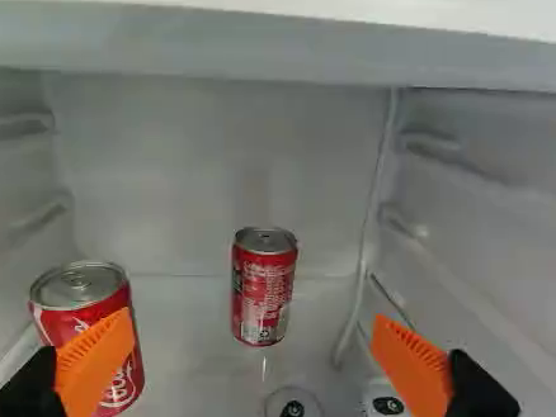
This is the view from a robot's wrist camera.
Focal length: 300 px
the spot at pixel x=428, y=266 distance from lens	30.3 centimeters
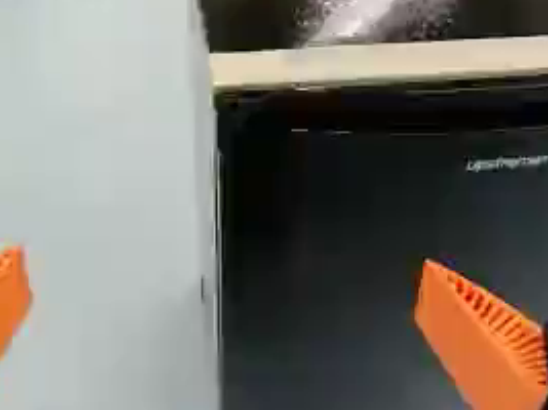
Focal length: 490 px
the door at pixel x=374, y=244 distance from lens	46.7 centimeters
